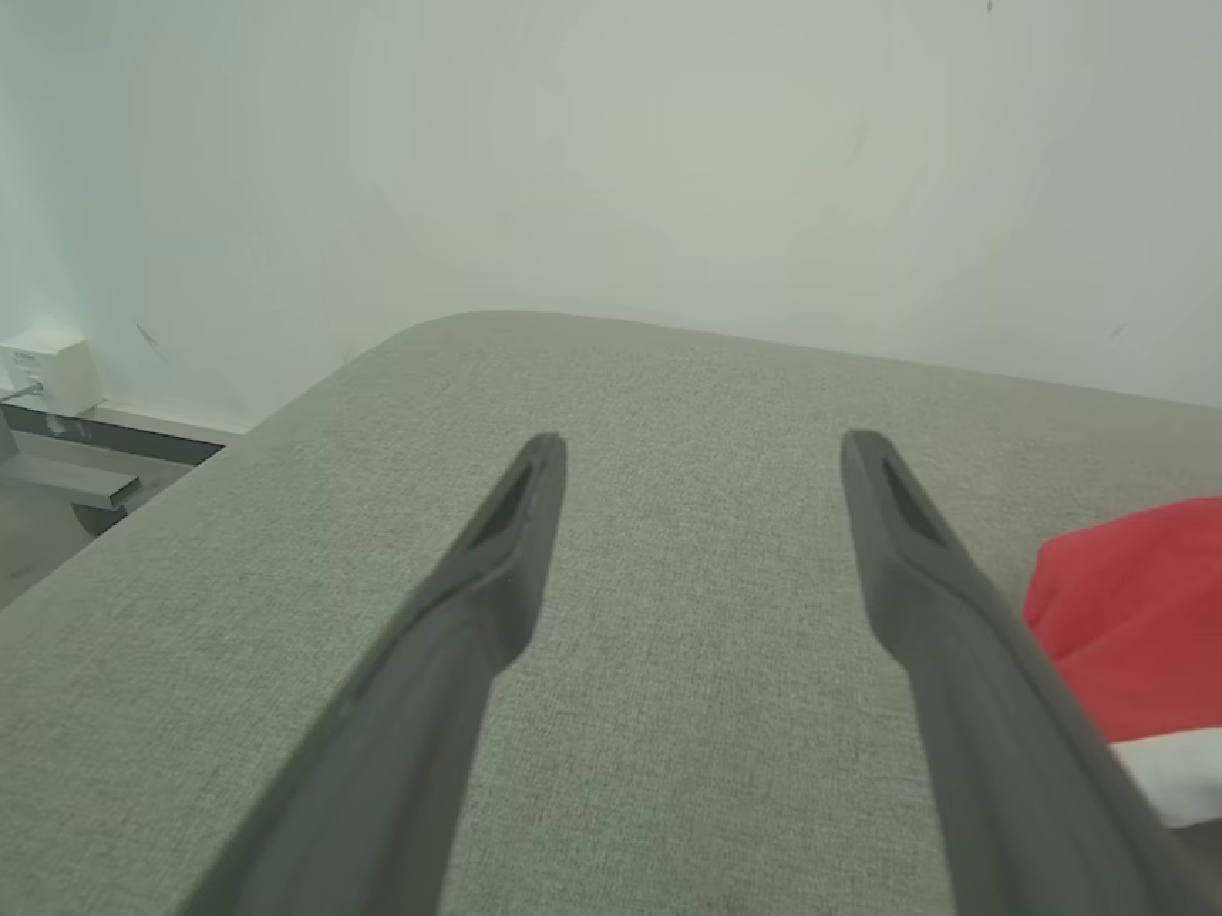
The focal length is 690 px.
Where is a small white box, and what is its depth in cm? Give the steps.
Location: (46, 356)
Opposite edges: (37, 330), (69, 415)
Apparent span = √((69 - 37)² + (415 - 330)²) = 91 px
Actual span ≈ 10.7 cm
Depth = focal length × actual span / apparent span = 690 × 10.7 / 91 = 81.1 cm
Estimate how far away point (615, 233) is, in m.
0.659
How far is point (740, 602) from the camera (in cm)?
27.0
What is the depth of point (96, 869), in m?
0.177
